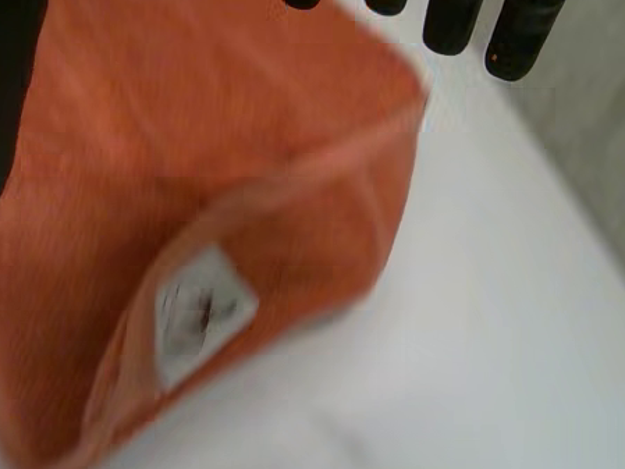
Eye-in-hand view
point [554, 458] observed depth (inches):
14.2
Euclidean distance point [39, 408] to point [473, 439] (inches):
9.3
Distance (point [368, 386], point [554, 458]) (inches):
6.2
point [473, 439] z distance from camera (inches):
12.7
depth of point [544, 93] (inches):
27.2
